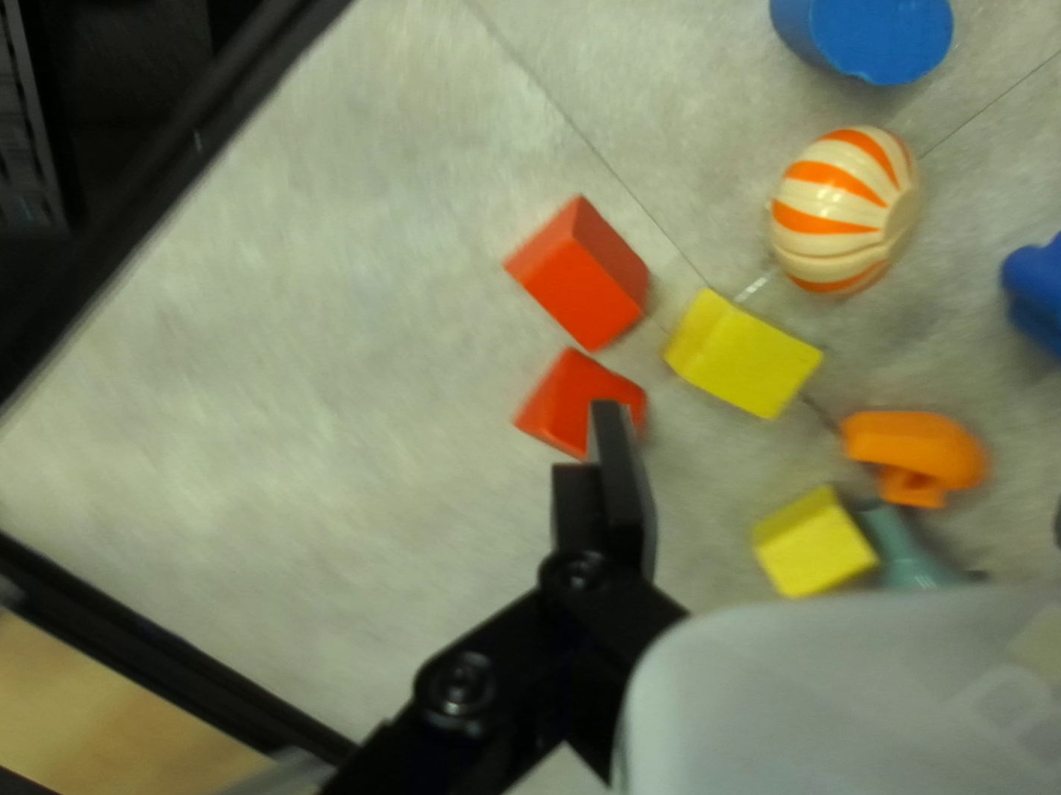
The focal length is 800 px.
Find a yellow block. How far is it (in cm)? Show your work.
Location: (741, 355)
Opposite edges: (679, 324), (798, 391)
Size in pixels = √((798 − 679)² + (391 − 324)²) = 137 px
Physical size ≈ 5.0 cm
Depth = focal length × physical size / size in pixels = 800 × 5.0 / 137 = 29.2 cm
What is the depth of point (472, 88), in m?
0.275
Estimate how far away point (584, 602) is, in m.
0.102
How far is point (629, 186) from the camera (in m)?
0.293
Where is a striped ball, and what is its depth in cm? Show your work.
Location: (845, 210)
Opposite edges: (783, 173), (899, 241)
Size in pixels = √((899 − 783)² + (241 − 173)²) = 134 px
Physical size ≈ 4.3 cm
Depth = focal length × physical size / size in pixels = 800 × 4.3 / 134 = 25.7 cm
